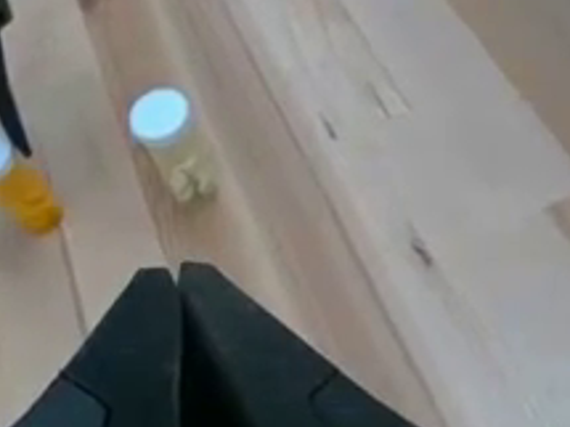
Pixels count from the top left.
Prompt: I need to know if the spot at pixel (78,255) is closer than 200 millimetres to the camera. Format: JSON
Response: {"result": false}

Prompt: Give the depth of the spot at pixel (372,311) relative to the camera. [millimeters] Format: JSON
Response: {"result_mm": 371}

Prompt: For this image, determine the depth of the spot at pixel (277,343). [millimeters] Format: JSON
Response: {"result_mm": 85}

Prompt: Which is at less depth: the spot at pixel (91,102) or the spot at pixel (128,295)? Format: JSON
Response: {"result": "spot at pixel (128,295)"}

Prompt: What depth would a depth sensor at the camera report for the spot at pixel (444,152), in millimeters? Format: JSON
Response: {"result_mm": 405}

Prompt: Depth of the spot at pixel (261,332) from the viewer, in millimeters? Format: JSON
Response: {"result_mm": 87}

